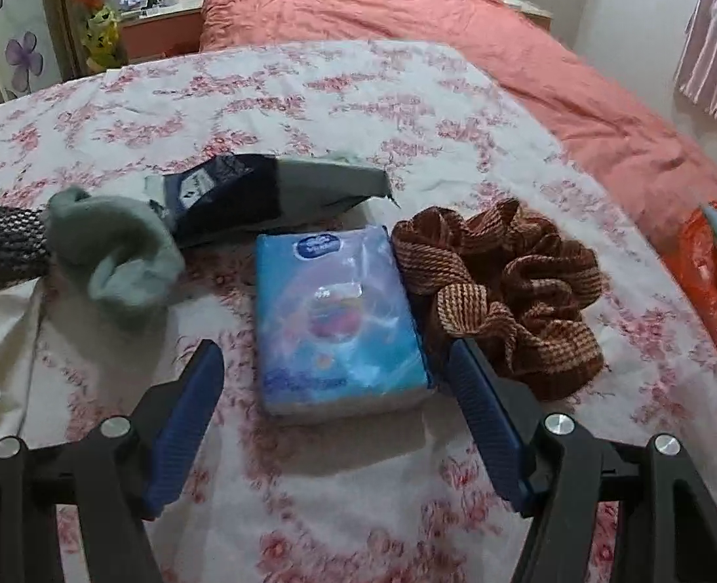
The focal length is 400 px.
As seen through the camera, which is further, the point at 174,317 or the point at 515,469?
the point at 174,317

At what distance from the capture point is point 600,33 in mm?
2088

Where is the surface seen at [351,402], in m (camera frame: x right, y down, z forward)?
(-0.002, 0.034, 0.120)

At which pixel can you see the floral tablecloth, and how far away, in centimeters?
(341, 528), 11.0 centimeters

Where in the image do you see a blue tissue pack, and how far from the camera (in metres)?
(341, 305), 0.137 metres

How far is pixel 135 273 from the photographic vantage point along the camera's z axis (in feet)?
0.374

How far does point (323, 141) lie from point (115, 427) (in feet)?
0.658

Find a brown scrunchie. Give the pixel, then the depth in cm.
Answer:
[512,286], 13.8 cm

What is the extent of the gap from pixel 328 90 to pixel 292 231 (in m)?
0.153

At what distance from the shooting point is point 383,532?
11.0 centimetres

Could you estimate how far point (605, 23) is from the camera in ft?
6.577

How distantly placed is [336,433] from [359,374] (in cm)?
2.4

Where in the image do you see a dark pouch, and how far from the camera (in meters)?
(236, 201), 0.152 meters

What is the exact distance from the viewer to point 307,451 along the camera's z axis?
124mm

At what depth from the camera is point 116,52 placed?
1494mm

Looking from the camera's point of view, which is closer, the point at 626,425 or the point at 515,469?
the point at 515,469

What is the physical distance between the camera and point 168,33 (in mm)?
1405

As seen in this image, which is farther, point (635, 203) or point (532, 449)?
point (635, 203)

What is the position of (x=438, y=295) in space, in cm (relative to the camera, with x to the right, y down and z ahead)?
(2.8, 0.2, 13.8)

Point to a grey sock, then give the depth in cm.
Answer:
(118, 253), 12.4 cm

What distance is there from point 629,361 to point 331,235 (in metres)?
0.145

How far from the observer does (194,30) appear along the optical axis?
142.6 centimetres
